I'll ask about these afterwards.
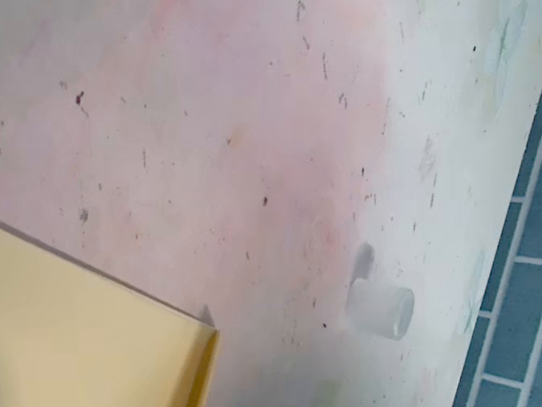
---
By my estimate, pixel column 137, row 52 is 0.146 metres from the camera.
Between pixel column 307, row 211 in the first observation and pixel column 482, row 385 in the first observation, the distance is 0.524 metres.
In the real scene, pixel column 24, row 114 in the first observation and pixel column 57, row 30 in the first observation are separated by 0.020 metres, point to point.
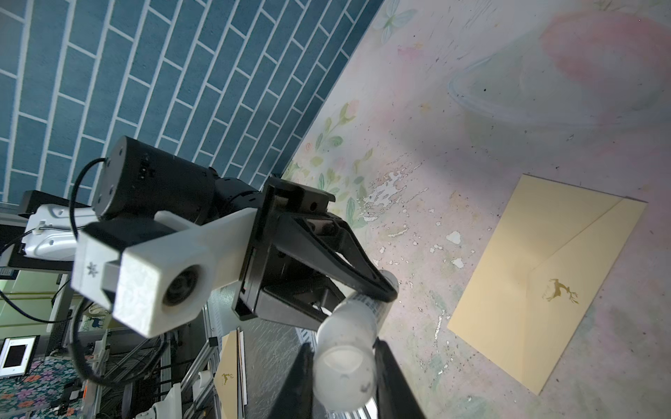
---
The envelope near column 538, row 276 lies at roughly 0.285 metres from the camera.
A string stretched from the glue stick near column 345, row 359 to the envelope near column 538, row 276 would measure 0.308 metres.
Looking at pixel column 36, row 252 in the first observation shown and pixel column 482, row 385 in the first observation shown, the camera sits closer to pixel column 36, row 252 in the first observation shown.
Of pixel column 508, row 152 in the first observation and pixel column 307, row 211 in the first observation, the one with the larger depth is pixel column 508, row 152 in the first observation.
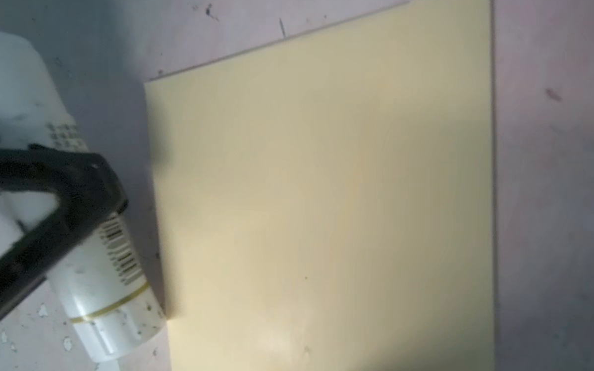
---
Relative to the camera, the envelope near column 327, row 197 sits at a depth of 0.095 metres.
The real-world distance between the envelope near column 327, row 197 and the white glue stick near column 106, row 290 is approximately 0.075 metres.
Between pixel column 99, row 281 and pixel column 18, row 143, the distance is 0.042 metres.
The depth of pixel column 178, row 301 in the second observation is 0.105 metres.
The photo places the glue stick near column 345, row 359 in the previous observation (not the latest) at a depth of 0.086 metres.
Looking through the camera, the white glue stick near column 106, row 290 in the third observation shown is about 0.107 metres away.
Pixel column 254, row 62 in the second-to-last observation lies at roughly 0.564 metres from the camera.
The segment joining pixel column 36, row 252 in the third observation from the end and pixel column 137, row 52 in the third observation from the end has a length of 0.058 metres.
